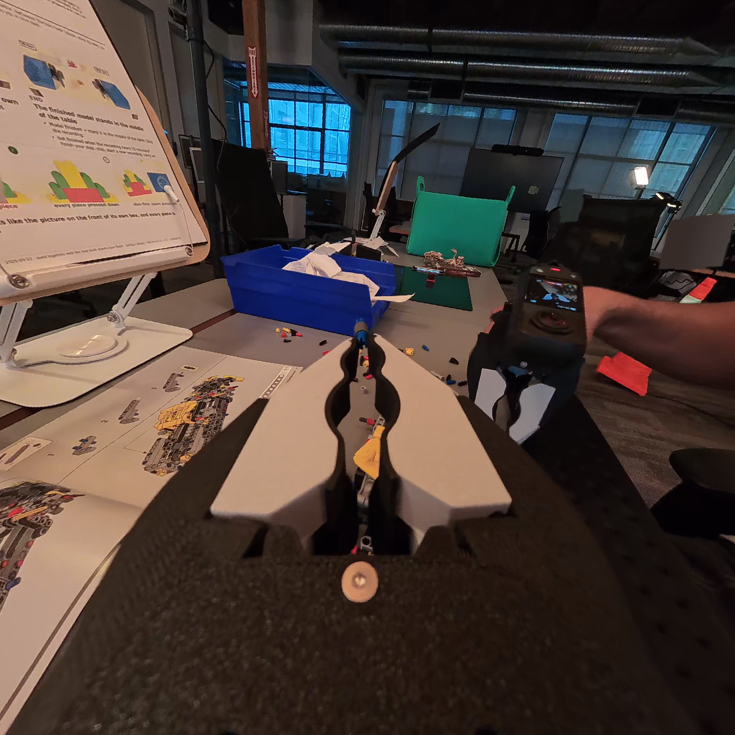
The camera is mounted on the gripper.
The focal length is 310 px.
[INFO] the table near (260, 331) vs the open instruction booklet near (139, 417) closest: the open instruction booklet
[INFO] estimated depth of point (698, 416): 180.7 cm
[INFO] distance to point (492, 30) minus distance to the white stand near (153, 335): 345.9 cm
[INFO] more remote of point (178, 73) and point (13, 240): point (178, 73)
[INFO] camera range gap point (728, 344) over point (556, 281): 9.0 cm
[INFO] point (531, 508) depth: 6.5 cm
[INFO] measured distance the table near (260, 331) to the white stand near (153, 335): 15.9 cm
